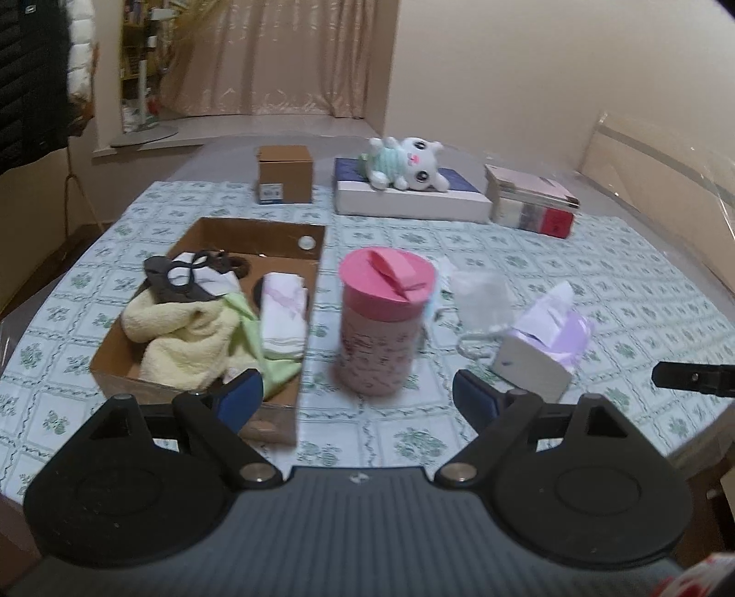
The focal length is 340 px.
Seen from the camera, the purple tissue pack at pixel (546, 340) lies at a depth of 0.34 m.
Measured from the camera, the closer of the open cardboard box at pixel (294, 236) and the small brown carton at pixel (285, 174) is the open cardboard box.
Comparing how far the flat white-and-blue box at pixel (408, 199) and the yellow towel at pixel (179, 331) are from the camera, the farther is the flat white-and-blue box.
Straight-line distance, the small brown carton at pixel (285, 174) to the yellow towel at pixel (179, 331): 0.48 m.
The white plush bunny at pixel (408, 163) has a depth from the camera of 0.69 m.
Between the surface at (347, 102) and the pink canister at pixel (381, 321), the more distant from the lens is the surface at (347, 102).
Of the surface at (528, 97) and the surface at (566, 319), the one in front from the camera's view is the surface at (566, 319).
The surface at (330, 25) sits 1.66 m from the camera.
